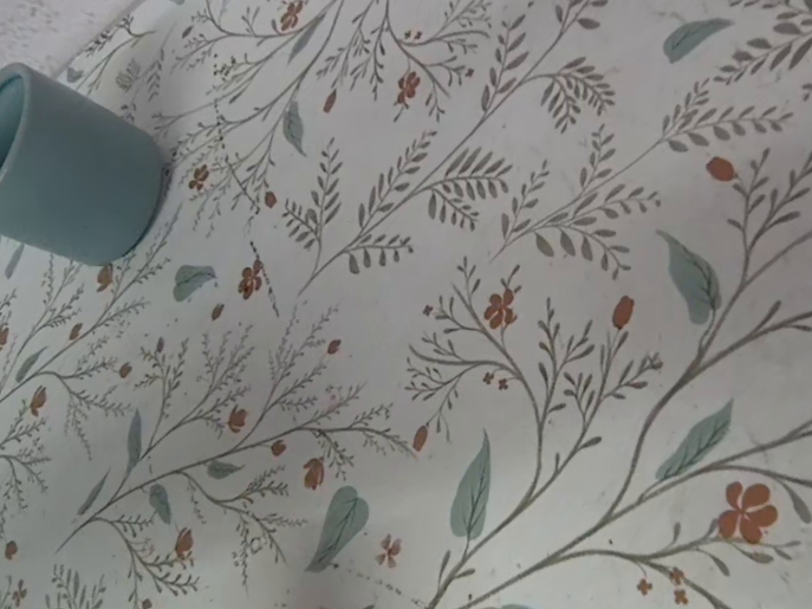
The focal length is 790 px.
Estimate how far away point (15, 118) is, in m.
0.41
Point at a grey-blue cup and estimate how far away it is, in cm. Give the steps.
Location: (53, 170)
Opposite edges: (25, 242), (89, 101)
Size in pixels = sqrt((89 - 25)**2 + (242 - 101)**2) = 155 px
Physical size ~ 7.1 cm
Distance = focal length * physical size / size in pixels = 790 * 7.1 / 155 = 36.2 cm
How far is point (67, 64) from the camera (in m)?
0.54
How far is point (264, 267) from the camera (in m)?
0.36
